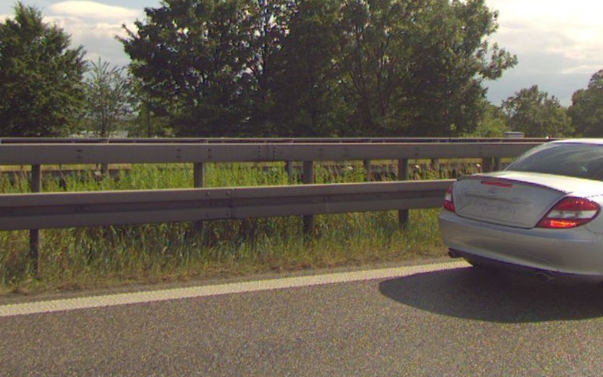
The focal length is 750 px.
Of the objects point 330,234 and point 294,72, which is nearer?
point 330,234

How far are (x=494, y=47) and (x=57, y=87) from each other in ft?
77.4

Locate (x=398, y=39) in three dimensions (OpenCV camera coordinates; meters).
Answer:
(5.39, -8.06, 42.41)

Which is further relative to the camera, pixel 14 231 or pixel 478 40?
pixel 478 40

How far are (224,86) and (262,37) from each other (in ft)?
10.6

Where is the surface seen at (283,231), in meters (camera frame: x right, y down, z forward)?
(-0.20, 0.42, 8.00)

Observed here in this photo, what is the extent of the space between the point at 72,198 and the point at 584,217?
4.26 metres

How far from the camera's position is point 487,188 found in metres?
6.22

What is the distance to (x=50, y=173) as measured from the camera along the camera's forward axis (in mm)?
8078

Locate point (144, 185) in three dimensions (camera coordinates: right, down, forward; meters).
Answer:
(-1.47, -0.03, 6.99)

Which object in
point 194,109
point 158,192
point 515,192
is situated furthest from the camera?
point 194,109

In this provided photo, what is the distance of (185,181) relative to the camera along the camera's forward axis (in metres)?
8.00

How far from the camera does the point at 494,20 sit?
42562 mm

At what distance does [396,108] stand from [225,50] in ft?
50.3

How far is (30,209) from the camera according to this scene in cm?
644

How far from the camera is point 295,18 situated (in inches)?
1355

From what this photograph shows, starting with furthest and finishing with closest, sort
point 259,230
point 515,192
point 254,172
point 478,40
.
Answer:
point 478,40 > point 254,172 > point 259,230 > point 515,192

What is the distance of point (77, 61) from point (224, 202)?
34.1 m

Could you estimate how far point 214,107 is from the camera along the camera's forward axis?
35714mm

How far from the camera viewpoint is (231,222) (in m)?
8.23

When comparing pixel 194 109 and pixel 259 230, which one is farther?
pixel 194 109

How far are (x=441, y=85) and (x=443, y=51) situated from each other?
6.84 m

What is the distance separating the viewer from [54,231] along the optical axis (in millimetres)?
7445
